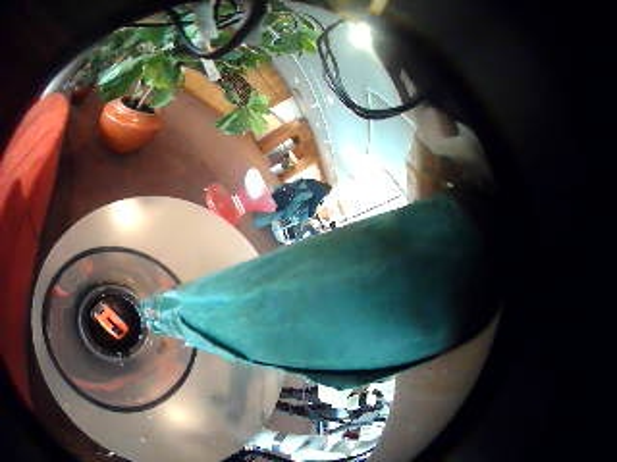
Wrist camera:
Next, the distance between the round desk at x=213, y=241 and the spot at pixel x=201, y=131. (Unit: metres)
Just about 3.34 m.

